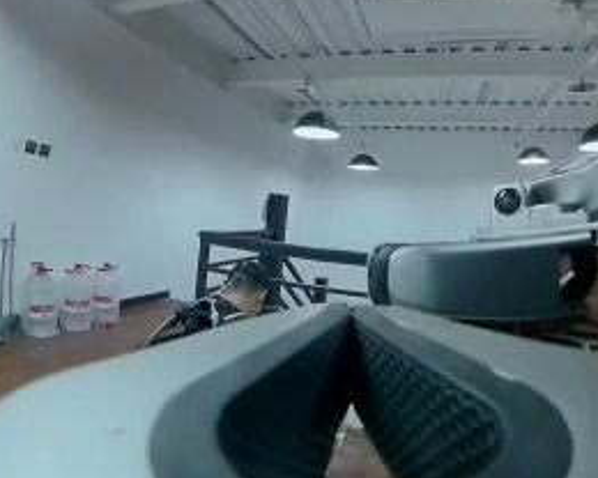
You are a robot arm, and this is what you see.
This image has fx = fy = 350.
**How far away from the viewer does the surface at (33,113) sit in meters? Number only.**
3.08

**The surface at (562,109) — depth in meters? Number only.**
6.00

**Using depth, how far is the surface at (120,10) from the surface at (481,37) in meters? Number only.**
4.37

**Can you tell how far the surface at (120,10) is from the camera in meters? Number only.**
3.41

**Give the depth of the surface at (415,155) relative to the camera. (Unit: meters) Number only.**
7.22

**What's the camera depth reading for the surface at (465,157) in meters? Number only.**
6.85

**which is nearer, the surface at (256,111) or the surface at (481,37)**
surface at (481,37)

